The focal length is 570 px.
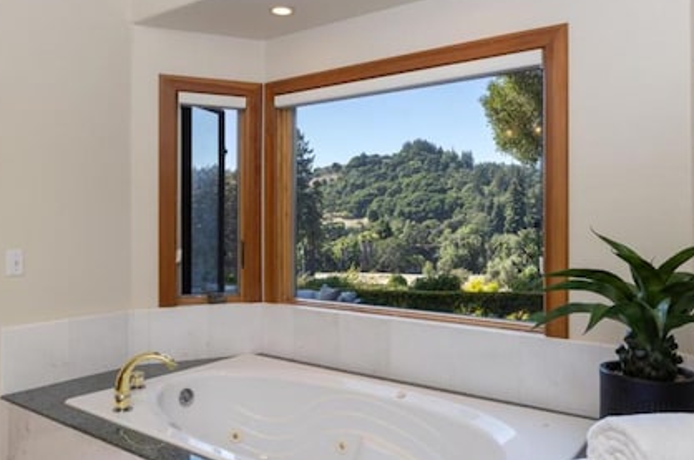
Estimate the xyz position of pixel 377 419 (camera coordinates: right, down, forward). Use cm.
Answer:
(13, 80, 244)

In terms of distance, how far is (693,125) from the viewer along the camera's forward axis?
2.02 meters

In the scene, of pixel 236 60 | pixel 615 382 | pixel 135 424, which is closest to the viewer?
pixel 615 382

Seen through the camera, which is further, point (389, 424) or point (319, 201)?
point (319, 201)

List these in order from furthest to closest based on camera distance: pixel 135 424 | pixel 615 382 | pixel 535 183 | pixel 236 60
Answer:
pixel 236 60 → pixel 535 183 → pixel 135 424 → pixel 615 382

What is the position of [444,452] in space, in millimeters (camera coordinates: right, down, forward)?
(370, 855, 2227)

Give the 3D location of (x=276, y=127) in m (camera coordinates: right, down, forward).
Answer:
(-0.40, -0.58, 3.19)

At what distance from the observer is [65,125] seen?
255 centimetres

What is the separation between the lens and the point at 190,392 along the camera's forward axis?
8.71 feet

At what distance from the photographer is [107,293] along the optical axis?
9.04 ft

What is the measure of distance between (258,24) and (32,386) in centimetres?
201

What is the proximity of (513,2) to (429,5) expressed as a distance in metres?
0.39

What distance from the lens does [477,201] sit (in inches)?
104

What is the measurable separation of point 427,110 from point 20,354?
2156mm

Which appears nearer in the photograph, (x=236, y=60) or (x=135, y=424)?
(x=135, y=424)

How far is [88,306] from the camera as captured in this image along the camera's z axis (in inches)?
105

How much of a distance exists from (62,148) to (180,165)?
65cm

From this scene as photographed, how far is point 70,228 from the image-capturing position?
2.59 metres

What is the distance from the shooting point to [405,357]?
2.68m

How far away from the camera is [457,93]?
8.84ft

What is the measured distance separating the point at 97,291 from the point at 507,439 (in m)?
1.94

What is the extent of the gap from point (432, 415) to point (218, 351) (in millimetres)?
1298
